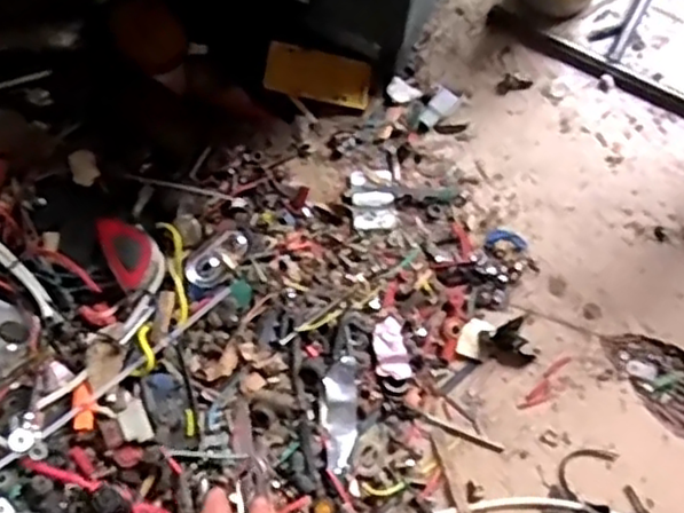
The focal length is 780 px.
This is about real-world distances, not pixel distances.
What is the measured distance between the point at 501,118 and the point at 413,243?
0.121m

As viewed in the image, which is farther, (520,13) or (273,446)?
(520,13)

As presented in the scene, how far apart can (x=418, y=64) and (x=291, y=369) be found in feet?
0.831

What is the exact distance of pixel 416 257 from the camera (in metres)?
0.557

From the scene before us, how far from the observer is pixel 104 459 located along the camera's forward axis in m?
0.502

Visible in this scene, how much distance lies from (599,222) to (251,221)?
0.249 meters

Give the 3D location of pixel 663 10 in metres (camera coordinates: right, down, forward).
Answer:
(0.247, -0.189, 0.616)

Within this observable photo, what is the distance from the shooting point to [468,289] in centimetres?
54.9

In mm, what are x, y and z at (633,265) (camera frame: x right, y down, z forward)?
(205, 6, 563)

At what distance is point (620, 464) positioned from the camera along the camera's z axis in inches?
20.77

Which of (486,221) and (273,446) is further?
(486,221)

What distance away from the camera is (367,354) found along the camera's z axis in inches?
20.88

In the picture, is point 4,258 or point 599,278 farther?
point 599,278

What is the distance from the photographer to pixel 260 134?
579mm

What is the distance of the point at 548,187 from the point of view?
0.579m

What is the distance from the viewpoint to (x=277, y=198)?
1.855ft

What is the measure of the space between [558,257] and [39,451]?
0.373 meters

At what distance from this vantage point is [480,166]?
1.907 ft

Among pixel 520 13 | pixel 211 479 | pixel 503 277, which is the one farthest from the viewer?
pixel 520 13

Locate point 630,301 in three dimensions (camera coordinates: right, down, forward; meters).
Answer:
(0.201, 0.032, 0.557)

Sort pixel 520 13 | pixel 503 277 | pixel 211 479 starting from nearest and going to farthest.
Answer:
1. pixel 211 479
2. pixel 503 277
3. pixel 520 13

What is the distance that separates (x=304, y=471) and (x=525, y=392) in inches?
6.26

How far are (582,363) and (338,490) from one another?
0.617 ft
